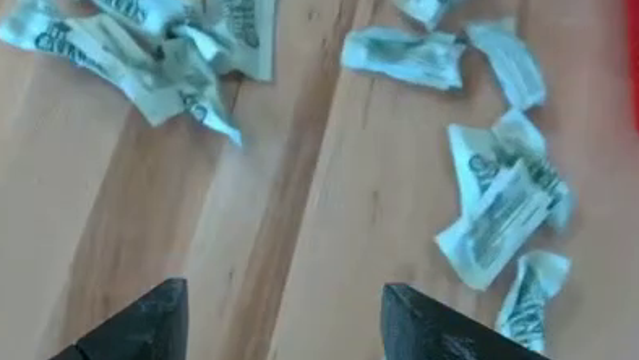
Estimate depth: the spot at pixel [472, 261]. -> 9.5 in
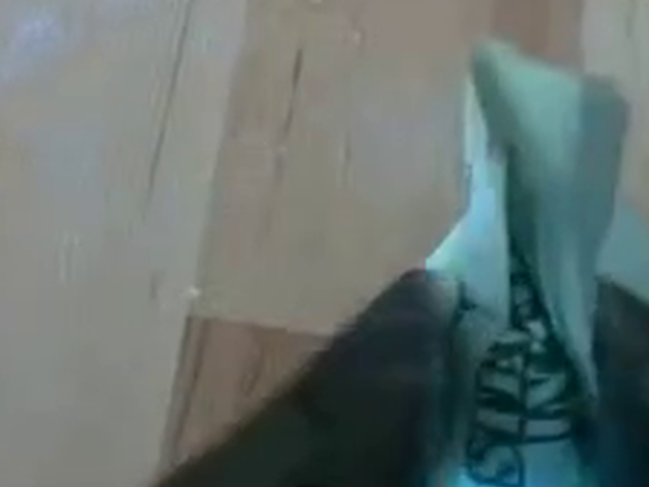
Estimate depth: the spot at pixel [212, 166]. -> 4.6 in
